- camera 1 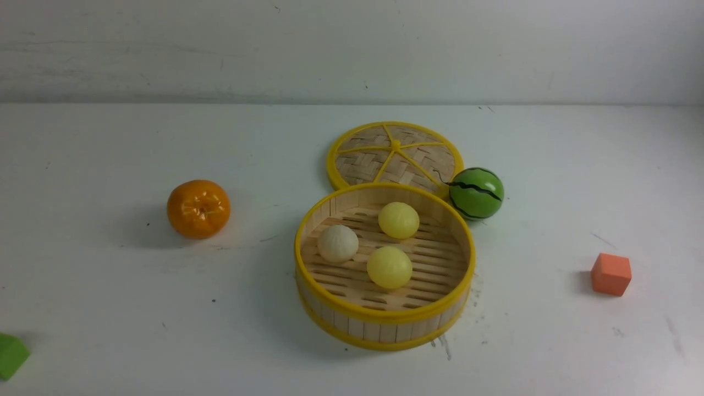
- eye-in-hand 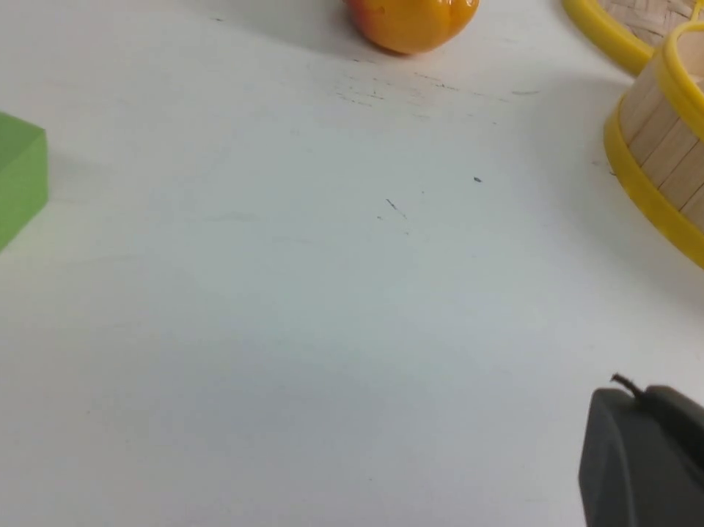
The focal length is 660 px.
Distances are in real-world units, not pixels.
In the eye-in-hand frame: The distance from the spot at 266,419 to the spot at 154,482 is 3.9 centimetres.
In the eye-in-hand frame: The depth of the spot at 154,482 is 19.1 centimetres.
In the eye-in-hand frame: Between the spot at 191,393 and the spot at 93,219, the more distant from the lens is the spot at 93,219.
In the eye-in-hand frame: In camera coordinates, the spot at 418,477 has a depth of 21.7 centimetres.
